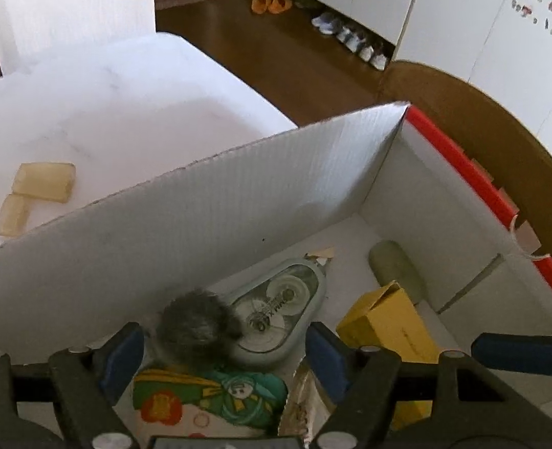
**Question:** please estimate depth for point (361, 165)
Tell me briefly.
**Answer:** The depth is 24.0 centimeters.

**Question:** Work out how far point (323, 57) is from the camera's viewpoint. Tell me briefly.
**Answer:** That's 195.3 centimeters.

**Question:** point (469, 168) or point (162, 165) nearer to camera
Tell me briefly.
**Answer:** The nearer one is point (469, 168).

